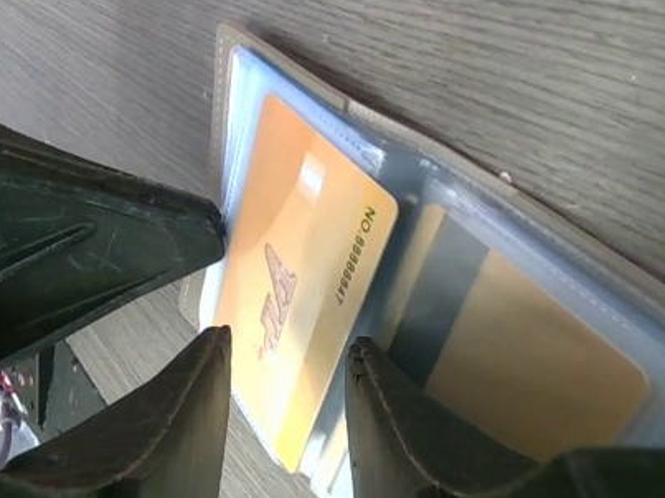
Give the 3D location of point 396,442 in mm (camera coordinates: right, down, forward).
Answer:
(8, 25, 84)

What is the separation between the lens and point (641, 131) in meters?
0.105

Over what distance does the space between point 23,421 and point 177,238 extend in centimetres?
32.8

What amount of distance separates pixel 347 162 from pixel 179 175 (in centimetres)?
10.4

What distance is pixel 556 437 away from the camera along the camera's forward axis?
0.375 feet

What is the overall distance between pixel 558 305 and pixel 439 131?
45 millimetres

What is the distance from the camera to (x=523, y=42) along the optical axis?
119 mm

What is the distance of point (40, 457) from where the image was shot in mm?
73

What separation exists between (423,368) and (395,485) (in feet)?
0.223

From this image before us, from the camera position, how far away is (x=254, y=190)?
0.552 ft

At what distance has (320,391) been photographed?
157 mm

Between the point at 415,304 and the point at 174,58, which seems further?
the point at 174,58

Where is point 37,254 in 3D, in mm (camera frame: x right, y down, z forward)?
(-79, 2, 168)

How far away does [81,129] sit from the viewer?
0.292 metres

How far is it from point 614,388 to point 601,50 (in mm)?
55

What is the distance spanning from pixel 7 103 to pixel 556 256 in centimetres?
36.3

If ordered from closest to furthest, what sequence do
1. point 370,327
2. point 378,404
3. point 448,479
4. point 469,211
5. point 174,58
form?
point 448,479, point 378,404, point 469,211, point 370,327, point 174,58

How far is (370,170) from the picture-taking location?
134 mm

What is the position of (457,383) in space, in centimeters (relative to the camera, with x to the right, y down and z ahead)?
(2.5, 2.7, 13.1)

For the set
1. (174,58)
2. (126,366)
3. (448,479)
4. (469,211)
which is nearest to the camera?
(448,479)

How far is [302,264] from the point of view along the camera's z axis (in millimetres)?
156

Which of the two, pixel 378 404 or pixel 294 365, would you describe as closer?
pixel 378 404

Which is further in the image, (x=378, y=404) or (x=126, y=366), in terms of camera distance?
(x=126, y=366)
